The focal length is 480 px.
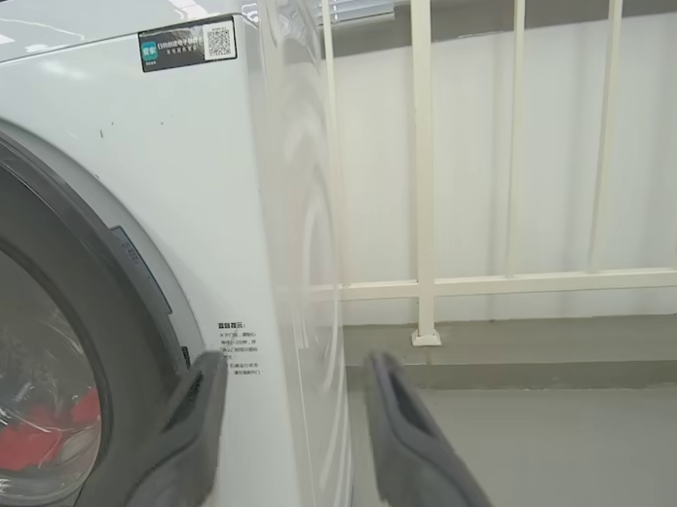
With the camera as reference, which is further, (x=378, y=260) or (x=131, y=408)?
(x=378, y=260)

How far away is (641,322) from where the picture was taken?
1240 millimetres

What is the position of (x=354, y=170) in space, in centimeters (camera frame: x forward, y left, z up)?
(116.1, -3.1, 19.7)

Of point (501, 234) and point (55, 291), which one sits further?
point (501, 234)

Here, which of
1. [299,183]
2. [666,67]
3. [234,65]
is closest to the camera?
[234,65]

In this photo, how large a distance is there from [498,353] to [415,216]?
0.378 m

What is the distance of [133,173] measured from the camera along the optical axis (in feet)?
1.071

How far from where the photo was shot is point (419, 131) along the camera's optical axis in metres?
1.066

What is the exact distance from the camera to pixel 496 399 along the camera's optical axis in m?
1.086

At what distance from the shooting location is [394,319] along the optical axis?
4.186 feet

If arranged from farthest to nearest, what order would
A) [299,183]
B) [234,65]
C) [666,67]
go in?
[666,67], [299,183], [234,65]

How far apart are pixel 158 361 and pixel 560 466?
31.96 inches

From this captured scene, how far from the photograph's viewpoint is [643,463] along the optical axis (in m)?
0.859

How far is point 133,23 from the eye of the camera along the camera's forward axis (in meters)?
0.305

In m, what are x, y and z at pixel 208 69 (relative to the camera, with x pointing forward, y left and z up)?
(0.307, 0.085, 0.120)

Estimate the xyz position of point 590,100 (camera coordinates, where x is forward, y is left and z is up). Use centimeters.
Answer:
(111.3, -53.6, 32.8)

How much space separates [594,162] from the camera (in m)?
1.146

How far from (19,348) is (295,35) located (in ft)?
1.419

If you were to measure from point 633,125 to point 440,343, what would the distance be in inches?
25.16

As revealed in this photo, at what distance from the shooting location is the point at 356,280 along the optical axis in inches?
48.31

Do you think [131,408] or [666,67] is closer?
[131,408]

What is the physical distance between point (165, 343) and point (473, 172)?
0.987 metres

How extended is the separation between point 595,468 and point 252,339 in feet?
2.559
